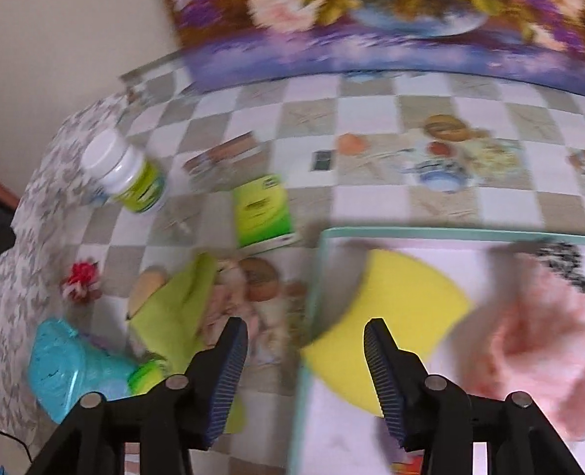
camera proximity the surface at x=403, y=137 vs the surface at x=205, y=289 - the surface at x=205, y=289
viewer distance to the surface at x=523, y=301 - 171 millimeters
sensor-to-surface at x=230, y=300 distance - 235 millimeters
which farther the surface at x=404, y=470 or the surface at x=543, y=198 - the surface at x=543, y=198
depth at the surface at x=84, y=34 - 389 millimeters
